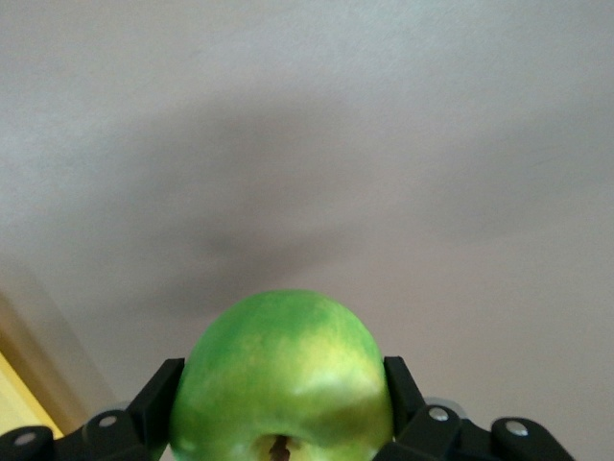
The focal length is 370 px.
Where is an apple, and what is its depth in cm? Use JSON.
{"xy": [282, 381], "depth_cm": 11.2}
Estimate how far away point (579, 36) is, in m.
0.27
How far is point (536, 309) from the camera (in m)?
0.36
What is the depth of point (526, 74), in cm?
27.6
